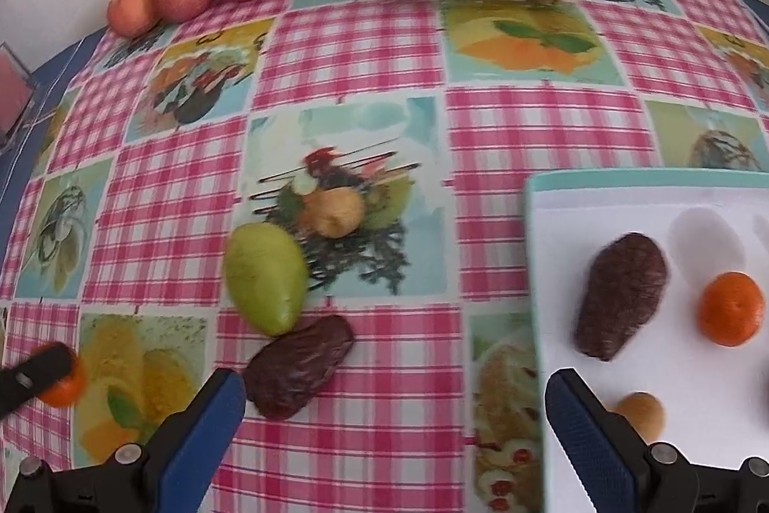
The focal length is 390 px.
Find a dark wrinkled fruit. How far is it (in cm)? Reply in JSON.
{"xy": [293, 365], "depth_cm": 14.8}
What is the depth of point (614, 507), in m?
0.061
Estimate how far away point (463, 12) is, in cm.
23.7
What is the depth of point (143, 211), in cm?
21.8
